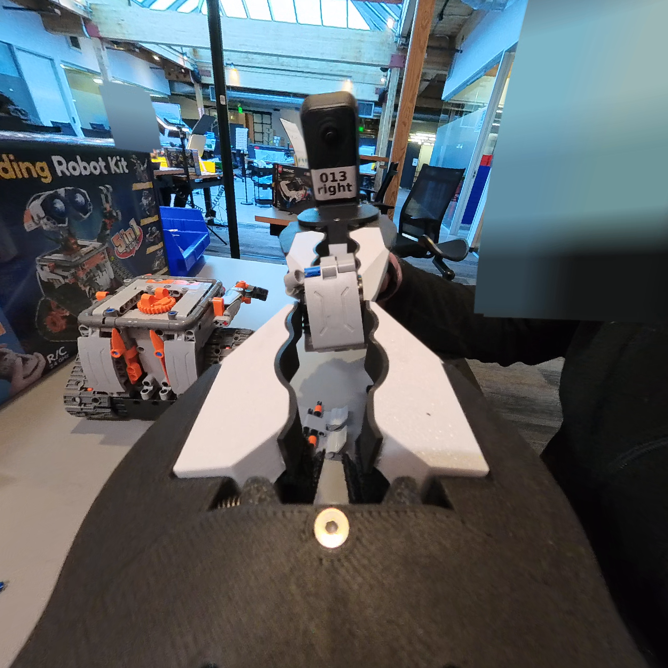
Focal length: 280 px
The camera sees the surface at (x=313, y=259) at a depth of 0.189 metres.
By my estimate, the surface at (x=0, y=485) is 0.214 metres from the camera.
The camera sees the surface at (x=101, y=267) at a depth of 0.357 metres.
From the camera's viewpoint, the closer of the surface at (x=305, y=30) and the surface at (x=303, y=643) is the surface at (x=303, y=643).
The straight-line distance between the surface at (x=305, y=30) and the surface at (x=313, y=259) is 7.222 metres.
Along the camera's viewing axis, the surface at (x=212, y=208) is 3.561 metres out.
The distance of the surface at (x=101, y=267) from the surface at (x=0, y=485) is about 0.250 metres.
